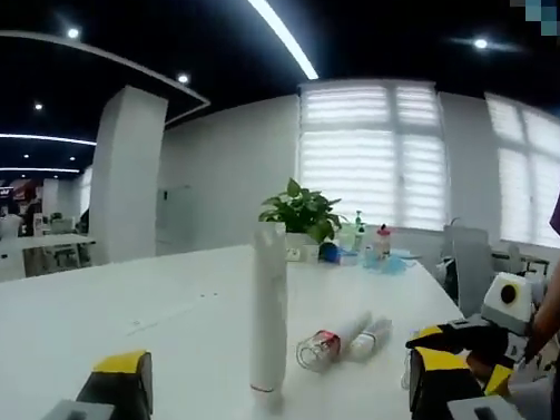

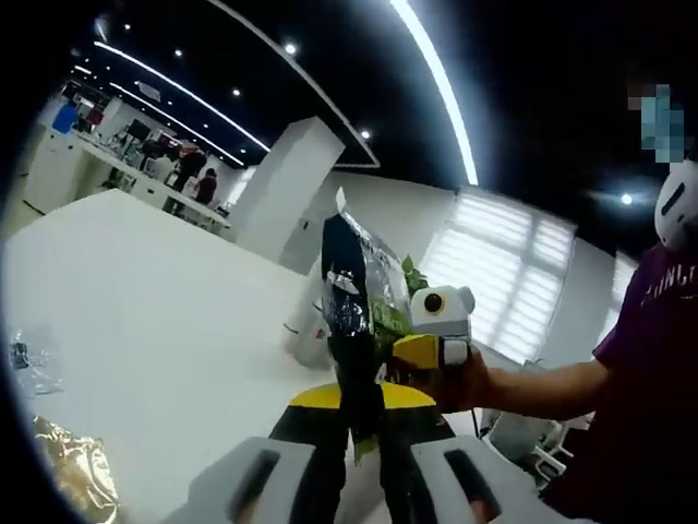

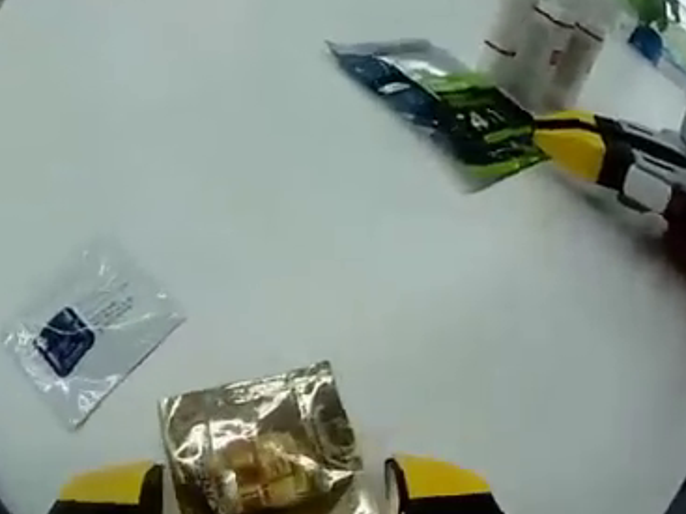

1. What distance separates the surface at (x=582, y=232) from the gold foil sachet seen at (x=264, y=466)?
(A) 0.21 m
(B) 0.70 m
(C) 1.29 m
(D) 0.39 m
A
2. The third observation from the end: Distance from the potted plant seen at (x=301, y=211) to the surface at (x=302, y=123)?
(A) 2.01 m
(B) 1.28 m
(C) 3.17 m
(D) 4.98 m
A
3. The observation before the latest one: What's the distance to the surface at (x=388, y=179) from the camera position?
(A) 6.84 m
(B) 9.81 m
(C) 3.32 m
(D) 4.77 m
C
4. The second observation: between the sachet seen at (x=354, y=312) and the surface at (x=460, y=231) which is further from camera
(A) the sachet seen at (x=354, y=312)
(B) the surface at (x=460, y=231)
B
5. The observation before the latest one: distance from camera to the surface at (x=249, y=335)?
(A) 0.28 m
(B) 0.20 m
A
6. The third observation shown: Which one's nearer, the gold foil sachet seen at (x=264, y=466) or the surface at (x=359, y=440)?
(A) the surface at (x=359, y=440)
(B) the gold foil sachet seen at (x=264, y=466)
B
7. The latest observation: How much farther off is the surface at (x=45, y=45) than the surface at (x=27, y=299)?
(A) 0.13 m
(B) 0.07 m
A
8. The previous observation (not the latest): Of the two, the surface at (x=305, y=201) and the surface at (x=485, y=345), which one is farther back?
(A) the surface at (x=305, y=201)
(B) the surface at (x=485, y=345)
A
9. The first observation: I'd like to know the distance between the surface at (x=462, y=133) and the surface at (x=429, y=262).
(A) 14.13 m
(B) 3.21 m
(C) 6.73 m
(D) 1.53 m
D
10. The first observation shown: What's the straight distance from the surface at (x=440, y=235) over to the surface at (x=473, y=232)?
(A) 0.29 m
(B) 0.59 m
B
